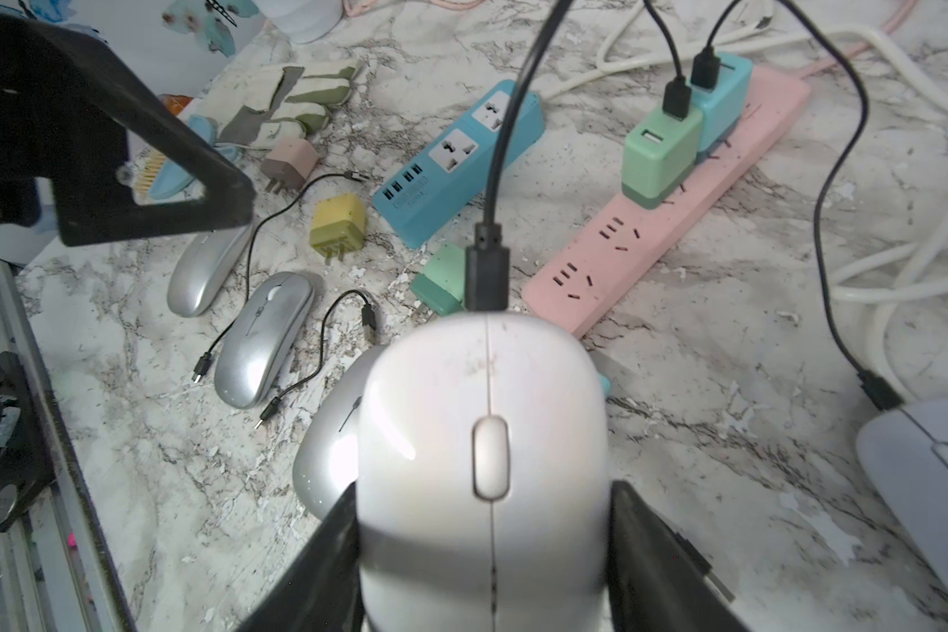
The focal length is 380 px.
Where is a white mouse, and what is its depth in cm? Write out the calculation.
Pixel: (482, 482)
Edge pixels: (360, 472), (609, 472)
Apparent size = 609 - 360 = 249 px
Real size: about 4.9 cm
Distance from the camera = focal length * real size / apparent size = 380 * 4.9 / 249 = 7.5 cm
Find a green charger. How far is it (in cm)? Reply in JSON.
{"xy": [663, 141], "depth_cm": 20.9}
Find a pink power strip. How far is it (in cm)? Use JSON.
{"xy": [629, 235], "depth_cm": 24.1}
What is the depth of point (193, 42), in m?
0.594
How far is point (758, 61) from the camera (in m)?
0.298
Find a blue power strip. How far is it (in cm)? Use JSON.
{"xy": [440, 179], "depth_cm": 30.5}
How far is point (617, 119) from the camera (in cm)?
31.7
